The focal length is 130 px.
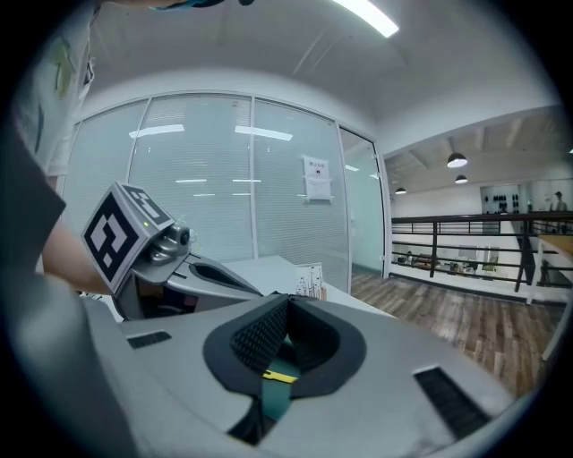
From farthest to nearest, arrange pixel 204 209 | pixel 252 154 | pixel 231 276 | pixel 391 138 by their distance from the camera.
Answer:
pixel 391 138, pixel 252 154, pixel 204 209, pixel 231 276

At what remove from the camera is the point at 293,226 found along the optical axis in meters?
1.28

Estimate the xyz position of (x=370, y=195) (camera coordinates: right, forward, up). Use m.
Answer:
(1.268, 1.853, 0.485)

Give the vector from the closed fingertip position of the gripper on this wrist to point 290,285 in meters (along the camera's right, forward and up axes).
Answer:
(0.022, 0.489, -0.219)

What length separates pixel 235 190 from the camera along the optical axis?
107.9 cm

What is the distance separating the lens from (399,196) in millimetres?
3764

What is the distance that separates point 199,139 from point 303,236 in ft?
4.38

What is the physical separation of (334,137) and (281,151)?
84.2 centimetres

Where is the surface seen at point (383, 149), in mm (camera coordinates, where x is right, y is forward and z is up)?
(1730, 1929, 1391)

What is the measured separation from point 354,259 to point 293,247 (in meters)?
1.01

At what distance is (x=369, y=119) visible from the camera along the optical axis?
6.131 feet

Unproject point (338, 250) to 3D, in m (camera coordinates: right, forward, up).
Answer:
(0.604, 1.515, -0.270)

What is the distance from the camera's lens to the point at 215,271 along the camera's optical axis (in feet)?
0.52

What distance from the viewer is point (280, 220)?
123.5cm

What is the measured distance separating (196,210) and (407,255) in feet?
10.38

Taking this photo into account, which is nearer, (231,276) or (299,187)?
(231,276)

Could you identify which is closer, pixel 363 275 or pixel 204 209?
pixel 204 209

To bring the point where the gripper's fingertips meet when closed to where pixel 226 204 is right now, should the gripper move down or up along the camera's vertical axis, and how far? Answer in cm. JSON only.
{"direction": "up", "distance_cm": 24.0}

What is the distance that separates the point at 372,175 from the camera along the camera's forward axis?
1909 millimetres

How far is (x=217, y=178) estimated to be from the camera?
1.02 metres

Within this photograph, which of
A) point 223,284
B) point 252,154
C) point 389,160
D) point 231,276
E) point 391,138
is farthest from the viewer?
point 389,160

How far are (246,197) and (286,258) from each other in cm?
65.7

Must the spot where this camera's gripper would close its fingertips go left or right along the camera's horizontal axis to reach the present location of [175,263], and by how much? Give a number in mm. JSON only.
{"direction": "left", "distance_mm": 109}

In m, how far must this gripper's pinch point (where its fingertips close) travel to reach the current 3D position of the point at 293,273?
0.68

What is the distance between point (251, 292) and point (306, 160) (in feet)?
4.78

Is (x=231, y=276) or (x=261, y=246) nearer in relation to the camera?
(x=231, y=276)

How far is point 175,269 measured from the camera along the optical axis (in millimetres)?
108
